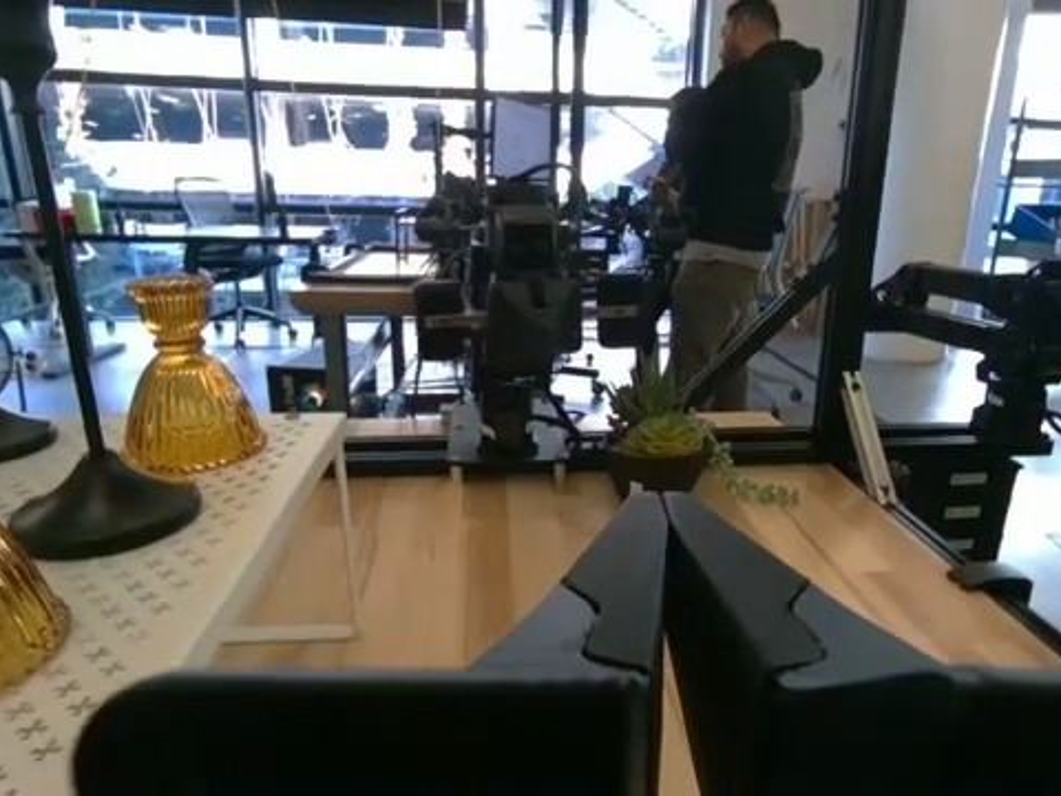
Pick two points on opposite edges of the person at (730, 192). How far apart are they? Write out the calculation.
Actual size ~ 40.3 cm
Edges: (682, 181), (783, 206)
Apparent size = sqrt((783 - 682)**2 + (206 - 181)**2) = 104 px
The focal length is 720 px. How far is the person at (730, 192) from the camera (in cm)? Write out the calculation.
Distance from the camera = focal length * actual size / apparent size = 720 * 40.3 / 104 = 279.0 cm
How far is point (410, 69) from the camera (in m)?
3.89
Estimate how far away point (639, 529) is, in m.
0.09
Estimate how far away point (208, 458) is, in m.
0.37
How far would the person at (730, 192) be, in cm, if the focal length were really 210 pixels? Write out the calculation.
Distance from the camera = focal length * actual size / apparent size = 210 * 40.3 / 104 = 81.4 cm
